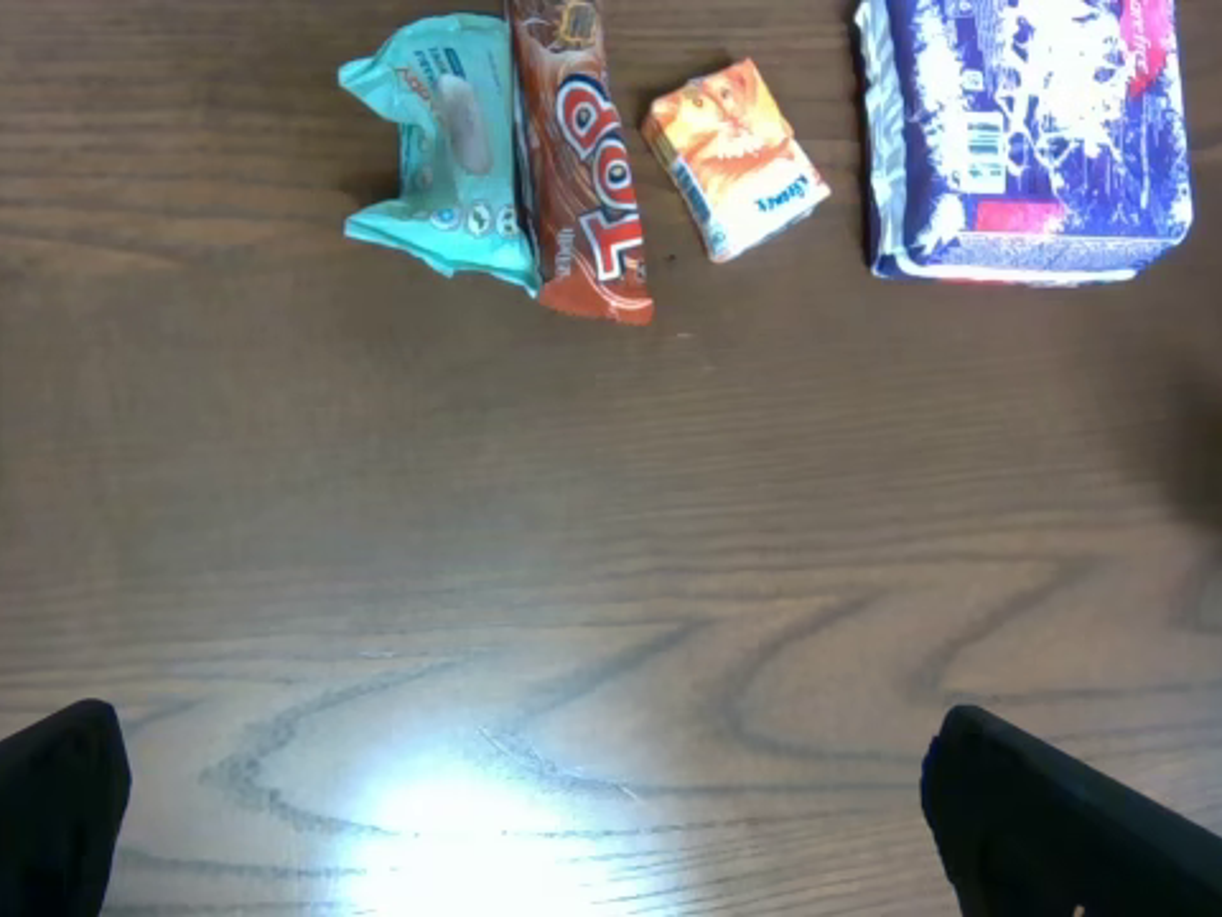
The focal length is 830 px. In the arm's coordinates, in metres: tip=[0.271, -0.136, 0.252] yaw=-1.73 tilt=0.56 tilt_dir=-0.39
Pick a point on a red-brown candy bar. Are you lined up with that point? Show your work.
Red-brown candy bar: at (579, 177)
Going straight down, the gripper lands at: (430, 592)
Error right in the image: about 0.056 m
Error up in the image: about 0.170 m
Image right, in the arm's axes = (cos(yaw), sin(yaw)) = (cos(-1.73), sin(-1.73)) = (-0.159, -0.987)
Image up, in the arm's axes = (-sin(yaw), cos(yaw)) = (0.987, -0.159)
Move = error right * image right + error up * image up = 0.056 * (-0.159, -0.987) + 0.170 * (0.987, -0.159) = (0.159, -0.082) m
New position = tip + move = (0.271, -0.136) + (0.159, -0.082) = (0.430, -0.218) m
Distance to move = sqrt(0.159^2 + (-0.082)^2) = 0.179 m
Lined up (within 0.02 m)? 0.179 >= 0.02, so no
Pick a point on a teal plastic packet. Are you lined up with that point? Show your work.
Teal plastic packet: at (439, 85)
Going straight down, the gripper lands at: (430, 592)
Error right in the image: about -0.002 m
Error up in the image: about 0.201 m
Image right, in the arm's axes = (cos(yaw), sin(yaw)) = (cos(-1.73), sin(-1.73)) = (-0.159, -0.987)
Image up, in the arm's axes = (-sin(yaw), cos(yaw)) = (0.987, -0.159)
Move = error right * image right + error up * image up = -0.002 * (-0.159, -0.987) + 0.201 * (0.987, -0.159) = (0.199, -0.030) m
New position = tip + move = (0.271, -0.136) + (0.199, -0.030) = (0.470, -0.166) m
Distance to move = sqrt(0.199^2 + (-0.030)^2) = 0.201 m
Lined up (within 0.02 m)? 0.201 >= 0.02, so no
